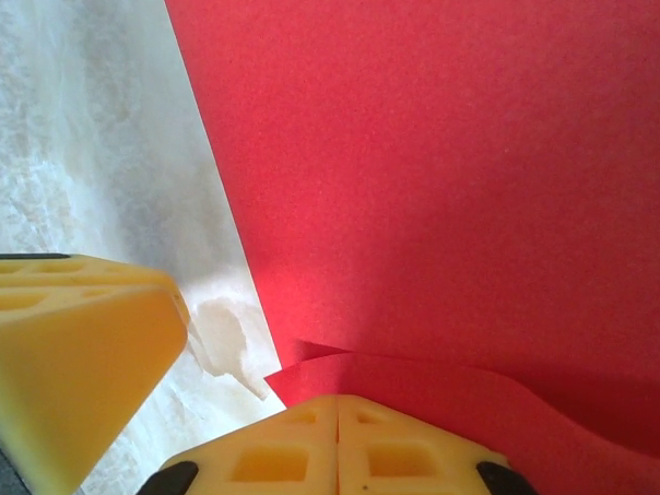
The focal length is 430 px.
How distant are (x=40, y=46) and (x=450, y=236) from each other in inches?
7.53

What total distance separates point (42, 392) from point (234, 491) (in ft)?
0.121

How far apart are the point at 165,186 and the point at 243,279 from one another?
0.135 ft

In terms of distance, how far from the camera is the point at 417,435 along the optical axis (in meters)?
0.071

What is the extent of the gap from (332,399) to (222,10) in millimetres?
82

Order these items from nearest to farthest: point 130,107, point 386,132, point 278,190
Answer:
point 386,132 → point 278,190 → point 130,107

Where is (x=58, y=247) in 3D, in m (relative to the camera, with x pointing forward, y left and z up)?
(0.239, 0.150, 0.000)

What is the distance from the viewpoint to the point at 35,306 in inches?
2.87

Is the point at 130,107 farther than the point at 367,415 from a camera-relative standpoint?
Yes

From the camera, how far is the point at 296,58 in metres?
0.077

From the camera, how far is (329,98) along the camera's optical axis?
2.94 inches

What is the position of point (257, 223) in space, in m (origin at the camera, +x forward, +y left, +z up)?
(0.098, 0.016, 0.005)

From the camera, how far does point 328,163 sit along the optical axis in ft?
0.259

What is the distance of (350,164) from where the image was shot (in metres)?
0.075

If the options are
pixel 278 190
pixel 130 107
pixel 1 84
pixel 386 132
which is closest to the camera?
pixel 386 132

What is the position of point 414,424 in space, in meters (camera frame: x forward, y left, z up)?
(0.075, -0.015, -0.031)

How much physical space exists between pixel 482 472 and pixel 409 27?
0.210 feet

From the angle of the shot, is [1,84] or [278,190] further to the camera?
[1,84]

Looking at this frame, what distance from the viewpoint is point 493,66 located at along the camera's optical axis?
2.14 inches

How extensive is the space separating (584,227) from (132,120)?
0.126 m

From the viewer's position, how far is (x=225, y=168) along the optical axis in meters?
0.102

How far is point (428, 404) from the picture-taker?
7.5 cm

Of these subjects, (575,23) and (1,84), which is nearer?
(575,23)
